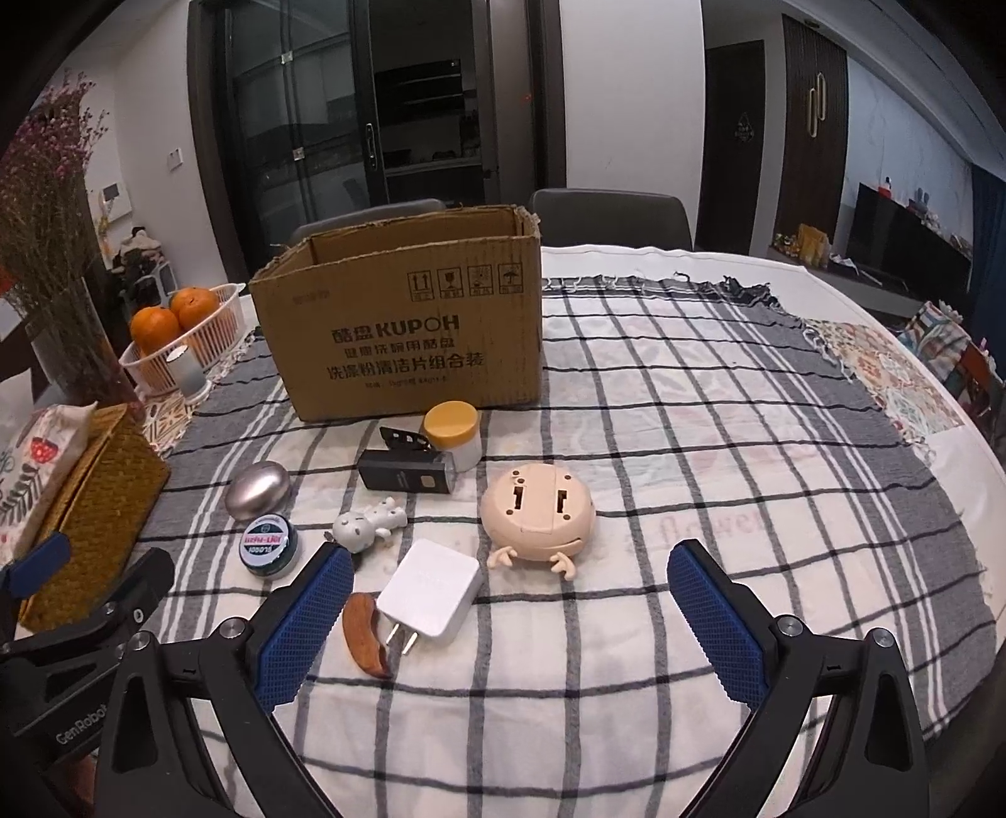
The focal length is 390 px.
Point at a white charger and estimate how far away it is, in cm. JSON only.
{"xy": [431, 592], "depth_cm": 19.8}
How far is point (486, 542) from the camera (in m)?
0.245
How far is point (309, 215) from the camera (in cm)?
134.3
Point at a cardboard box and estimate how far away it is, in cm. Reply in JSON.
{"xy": [396, 316], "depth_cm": 26.8}
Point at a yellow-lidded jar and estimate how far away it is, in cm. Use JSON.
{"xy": [452, 421], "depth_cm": 27.5}
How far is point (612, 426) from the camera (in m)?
0.318
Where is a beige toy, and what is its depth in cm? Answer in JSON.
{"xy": [539, 512], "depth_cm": 21.9}
